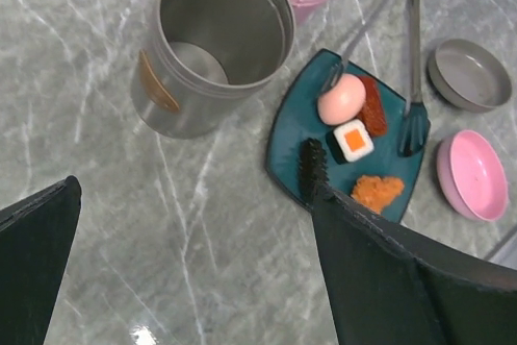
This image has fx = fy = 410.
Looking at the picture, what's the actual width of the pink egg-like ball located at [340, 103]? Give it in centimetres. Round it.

4 cm

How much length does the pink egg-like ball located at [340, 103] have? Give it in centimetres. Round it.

6 cm

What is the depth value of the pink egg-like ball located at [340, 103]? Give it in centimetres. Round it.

44 cm

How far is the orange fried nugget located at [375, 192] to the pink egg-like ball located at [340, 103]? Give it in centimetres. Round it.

10 cm

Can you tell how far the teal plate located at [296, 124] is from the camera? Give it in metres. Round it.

0.45 m

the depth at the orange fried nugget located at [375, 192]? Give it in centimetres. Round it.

43 cm

